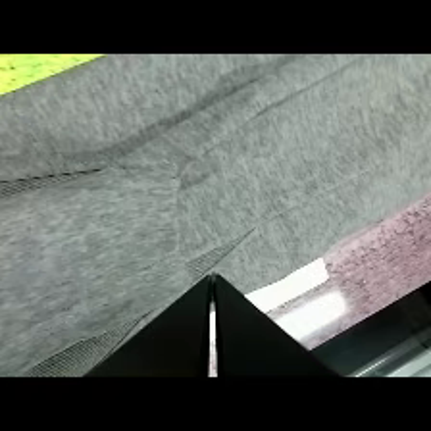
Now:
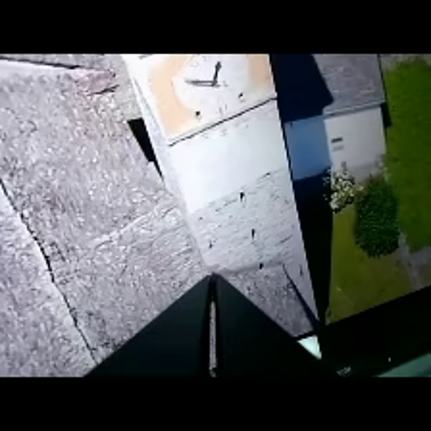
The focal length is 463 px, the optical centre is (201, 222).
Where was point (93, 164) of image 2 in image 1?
out of view
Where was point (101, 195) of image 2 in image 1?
out of view
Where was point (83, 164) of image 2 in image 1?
out of view
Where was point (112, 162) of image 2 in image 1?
out of view
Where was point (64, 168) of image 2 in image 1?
out of view
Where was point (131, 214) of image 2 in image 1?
out of view
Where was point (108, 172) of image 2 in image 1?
out of view
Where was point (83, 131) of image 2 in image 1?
out of view
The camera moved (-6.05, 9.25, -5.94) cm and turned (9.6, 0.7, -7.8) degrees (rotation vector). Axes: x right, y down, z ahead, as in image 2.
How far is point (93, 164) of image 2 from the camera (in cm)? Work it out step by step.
In image 1: out of view, so can't triangulate
Depth by eye ≈ 12.7 cm
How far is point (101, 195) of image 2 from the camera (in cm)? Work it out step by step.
In image 1: out of view, so can't triangulate
Depth by eye ≈ 13.0 cm
